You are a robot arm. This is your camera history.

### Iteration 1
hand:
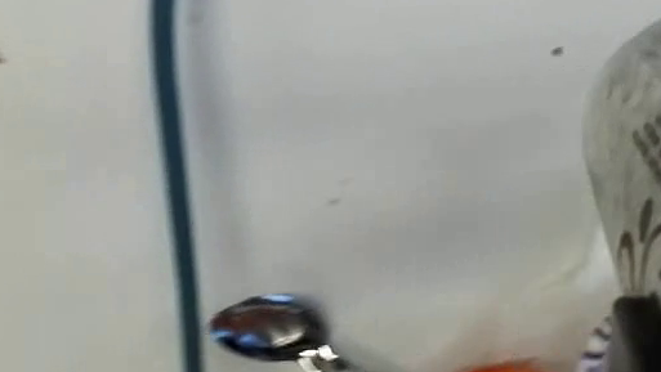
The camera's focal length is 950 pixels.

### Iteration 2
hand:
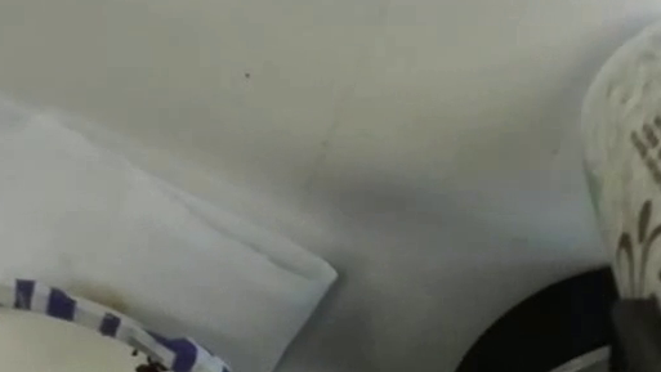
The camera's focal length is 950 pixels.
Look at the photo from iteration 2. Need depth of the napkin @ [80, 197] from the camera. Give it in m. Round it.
0.27

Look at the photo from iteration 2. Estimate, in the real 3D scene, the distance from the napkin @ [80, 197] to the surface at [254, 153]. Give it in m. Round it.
0.05

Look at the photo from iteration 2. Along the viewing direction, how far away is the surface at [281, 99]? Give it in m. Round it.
0.26

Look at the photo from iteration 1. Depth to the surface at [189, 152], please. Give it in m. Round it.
0.41

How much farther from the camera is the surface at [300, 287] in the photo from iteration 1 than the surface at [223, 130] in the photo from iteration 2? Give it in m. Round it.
0.18

